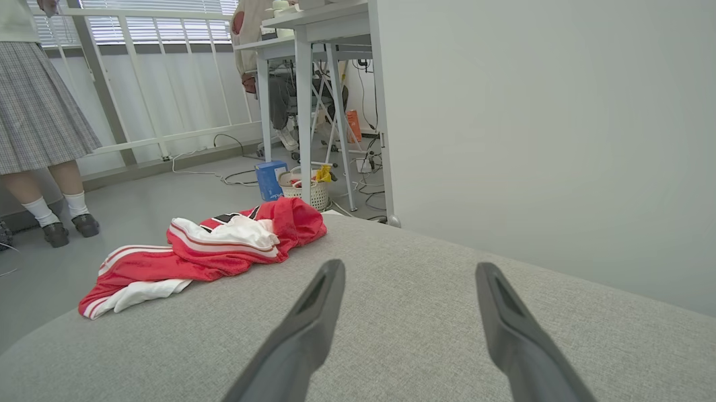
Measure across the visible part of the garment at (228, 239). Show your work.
Actual size ~ 28.7 cm
Endpoints: (97, 280), (319, 212)
Apparent size = sqrt((319 - 97)**2 + (280 - 212)**2) = 232 px
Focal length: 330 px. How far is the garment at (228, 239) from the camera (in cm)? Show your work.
Depth = focal length * actual size / apparent size = 330 * 28.7 / 232 = 40.8 cm
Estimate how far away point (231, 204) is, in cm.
180.7
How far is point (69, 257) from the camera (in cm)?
137.1
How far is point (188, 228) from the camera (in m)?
0.43
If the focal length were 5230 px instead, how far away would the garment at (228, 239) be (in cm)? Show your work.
Depth = focal length * actual size / apparent size = 5230 * 28.7 / 232 = 647.0 cm
